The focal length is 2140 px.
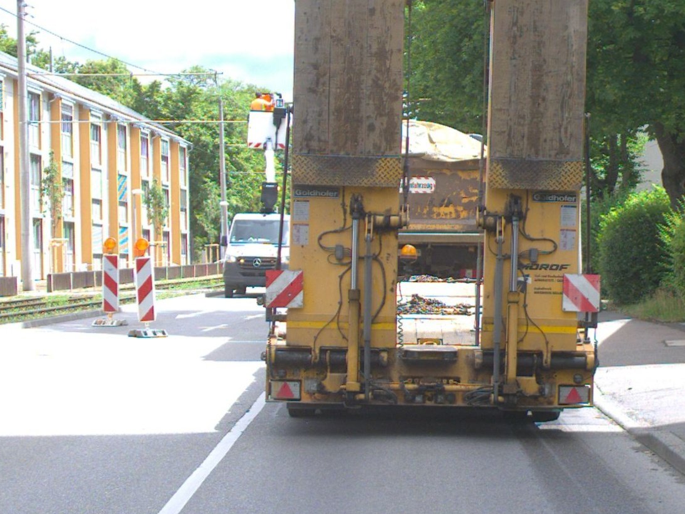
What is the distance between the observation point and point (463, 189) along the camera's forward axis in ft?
88.5

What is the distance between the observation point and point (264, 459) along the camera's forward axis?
1500cm

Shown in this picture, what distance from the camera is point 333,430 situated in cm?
1715

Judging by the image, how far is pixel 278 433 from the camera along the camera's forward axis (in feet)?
56.0

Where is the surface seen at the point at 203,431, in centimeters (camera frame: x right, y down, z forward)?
(-110, 138, 1707)

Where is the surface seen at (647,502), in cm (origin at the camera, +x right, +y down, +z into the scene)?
(180, 144, 1259)

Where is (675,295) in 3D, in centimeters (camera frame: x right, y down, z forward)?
(580, 66, 3712)

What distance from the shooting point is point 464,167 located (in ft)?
88.5

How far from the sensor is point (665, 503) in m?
12.6

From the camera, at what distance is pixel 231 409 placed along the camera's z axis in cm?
1914

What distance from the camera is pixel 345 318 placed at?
1593 cm

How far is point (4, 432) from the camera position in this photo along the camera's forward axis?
1717 cm
